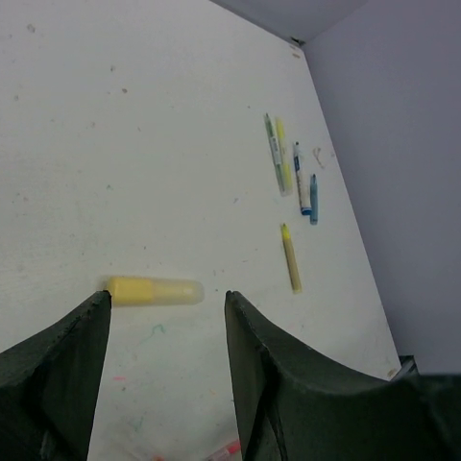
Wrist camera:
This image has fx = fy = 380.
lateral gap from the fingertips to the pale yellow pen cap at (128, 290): Left: 0.049 m
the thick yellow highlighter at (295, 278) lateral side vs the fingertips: Right
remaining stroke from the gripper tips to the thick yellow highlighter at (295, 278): 0.236 m
